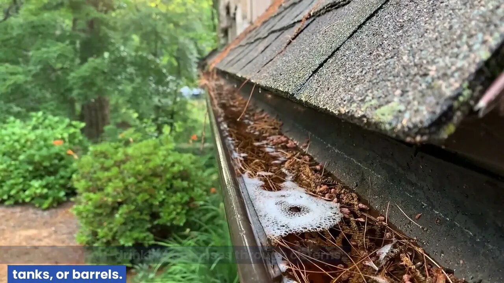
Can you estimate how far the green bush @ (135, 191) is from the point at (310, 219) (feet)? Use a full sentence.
Measured in 3D, the distance from the point at (310, 219) to the green bush @ (135, 191) is 8.9 feet.
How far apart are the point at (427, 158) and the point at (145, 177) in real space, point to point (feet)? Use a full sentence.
The direct distance between the point at (427, 158) and the point at (145, 177) works out to 9.9 feet.
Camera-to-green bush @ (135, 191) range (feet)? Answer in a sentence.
The distance from the camera to the green bush @ (135, 191) comes out to 12.3 feet.
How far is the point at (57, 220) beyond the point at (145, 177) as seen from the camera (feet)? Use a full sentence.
Depth-wise, the point at (57, 220) exceeds the point at (145, 177) by 3.8 feet.
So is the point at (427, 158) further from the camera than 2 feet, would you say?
Yes.
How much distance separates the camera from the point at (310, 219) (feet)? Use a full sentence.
The point at (310, 219) lies at roughly 4.4 feet from the camera.
